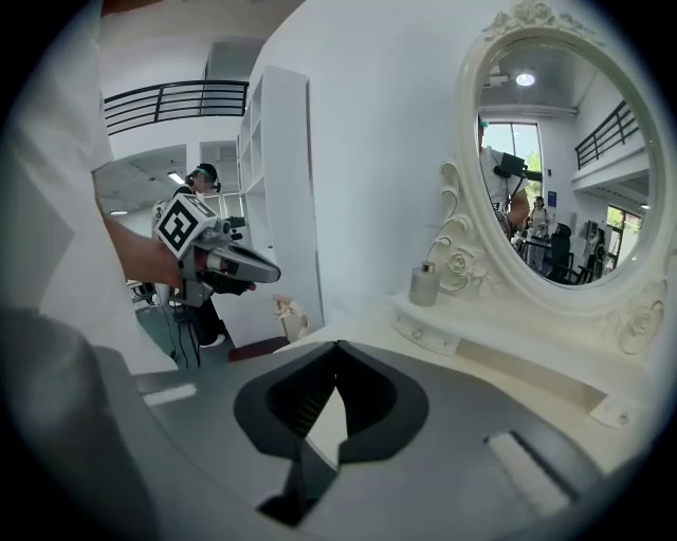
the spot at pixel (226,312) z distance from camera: 734 millimetres.
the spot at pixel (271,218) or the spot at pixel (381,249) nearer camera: The spot at pixel (381,249).
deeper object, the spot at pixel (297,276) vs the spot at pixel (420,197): The spot at pixel (297,276).
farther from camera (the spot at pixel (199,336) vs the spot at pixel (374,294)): The spot at pixel (199,336).
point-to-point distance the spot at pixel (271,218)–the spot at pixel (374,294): 657 millimetres.
